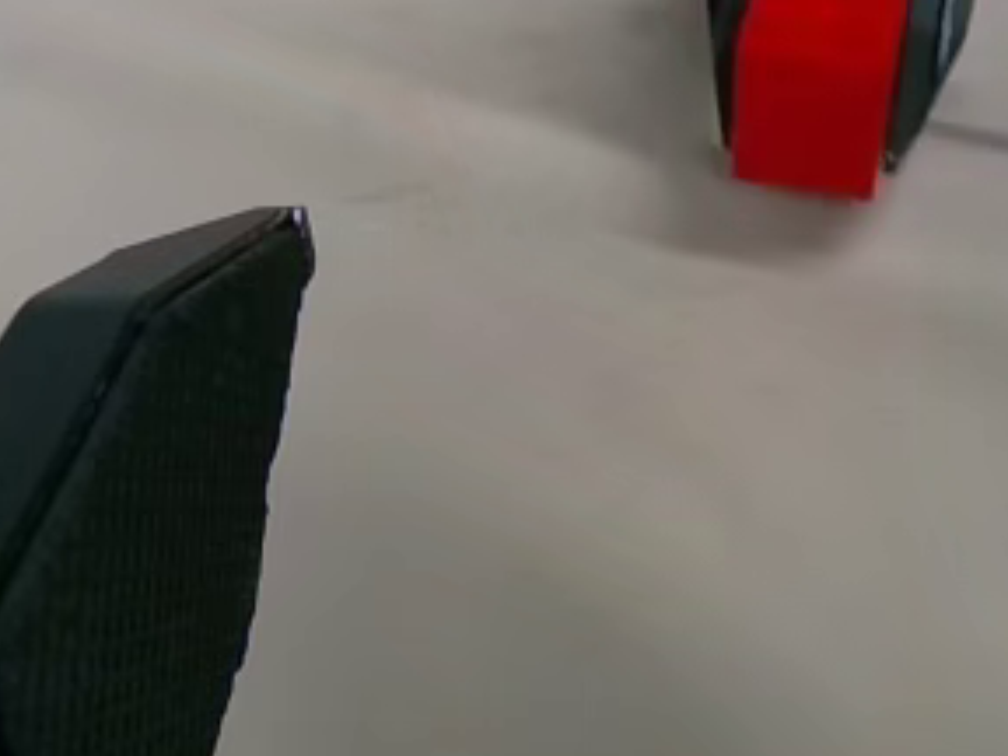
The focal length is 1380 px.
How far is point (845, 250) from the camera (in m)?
0.30
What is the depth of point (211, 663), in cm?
8.0
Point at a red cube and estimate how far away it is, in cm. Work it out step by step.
Position in the image: (813, 71)
Opposite edges: (737, 61), (892, 86)
Size in pixels = sqrt((892 - 737)^2 + (86 - 61)^2) = 157 px
Physical size ≈ 3.1 cm
Depth = focal length * physical size / size in pixels = 1380 * 3.1 / 157 = 27.2 cm
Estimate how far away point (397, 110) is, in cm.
34.0
